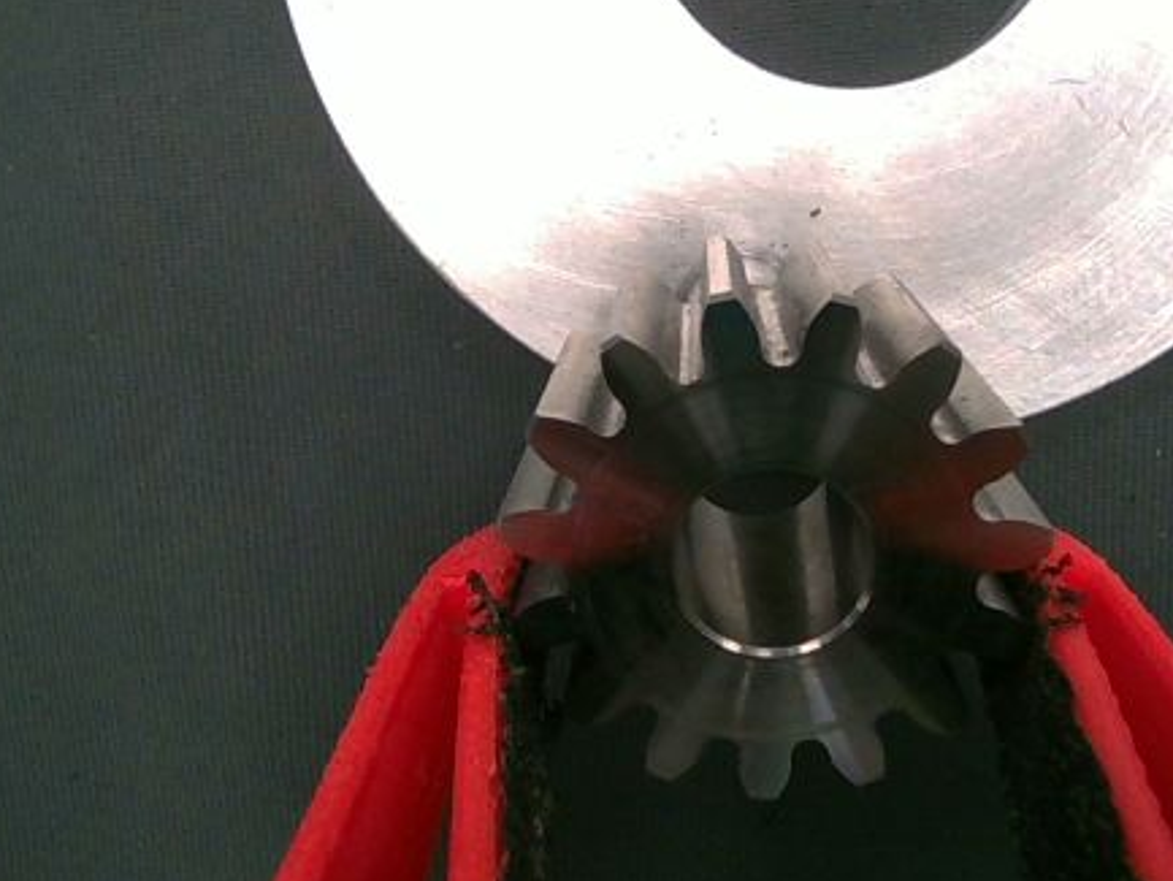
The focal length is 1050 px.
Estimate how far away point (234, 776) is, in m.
0.147
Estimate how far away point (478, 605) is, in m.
0.078
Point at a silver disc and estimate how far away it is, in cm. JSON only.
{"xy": [1076, 191], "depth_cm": 12.6}
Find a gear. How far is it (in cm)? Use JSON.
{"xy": [795, 451], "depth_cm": 7.7}
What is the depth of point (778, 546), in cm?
8.5
